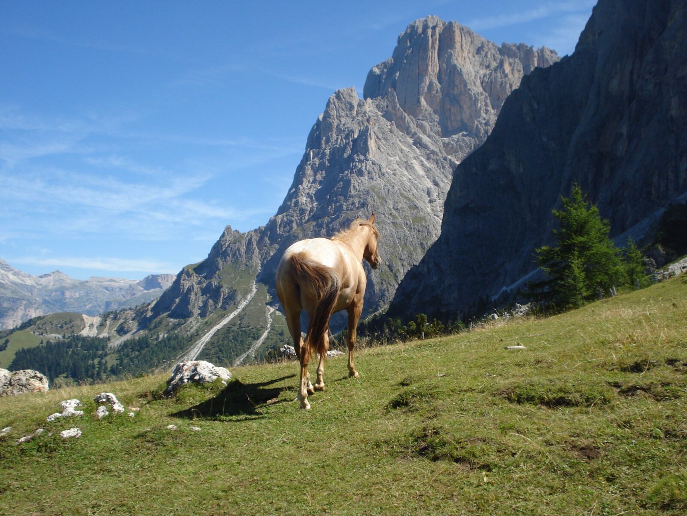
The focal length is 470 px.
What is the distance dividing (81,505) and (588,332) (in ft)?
34.8

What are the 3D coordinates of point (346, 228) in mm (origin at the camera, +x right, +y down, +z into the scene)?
(80, -828, 13422)

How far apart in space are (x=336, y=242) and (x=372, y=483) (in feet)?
23.0

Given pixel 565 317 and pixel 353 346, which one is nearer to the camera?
pixel 353 346

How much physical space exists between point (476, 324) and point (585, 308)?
4604mm

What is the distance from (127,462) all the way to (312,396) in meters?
3.91

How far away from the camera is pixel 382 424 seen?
7.35 m

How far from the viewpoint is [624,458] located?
503 cm

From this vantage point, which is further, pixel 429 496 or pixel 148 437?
pixel 148 437

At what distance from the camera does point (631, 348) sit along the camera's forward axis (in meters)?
8.59

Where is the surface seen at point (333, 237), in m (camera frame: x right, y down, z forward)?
(-0.28, -0.56, 12.91)

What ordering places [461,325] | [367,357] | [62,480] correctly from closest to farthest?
[62,480] < [367,357] < [461,325]

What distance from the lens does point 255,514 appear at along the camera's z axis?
5141 mm

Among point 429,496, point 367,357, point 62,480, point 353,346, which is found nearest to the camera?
point 429,496

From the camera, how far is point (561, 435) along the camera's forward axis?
5664 mm

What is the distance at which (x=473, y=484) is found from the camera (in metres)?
5.09

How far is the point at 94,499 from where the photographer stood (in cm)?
589

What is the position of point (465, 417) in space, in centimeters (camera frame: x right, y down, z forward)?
(177, 230, 680)

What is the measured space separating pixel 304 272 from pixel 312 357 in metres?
2.59

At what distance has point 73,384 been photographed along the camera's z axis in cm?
1992

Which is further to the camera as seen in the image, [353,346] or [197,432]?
[353,346]

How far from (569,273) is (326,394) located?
26061mm

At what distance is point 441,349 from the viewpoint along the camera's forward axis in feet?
46.0
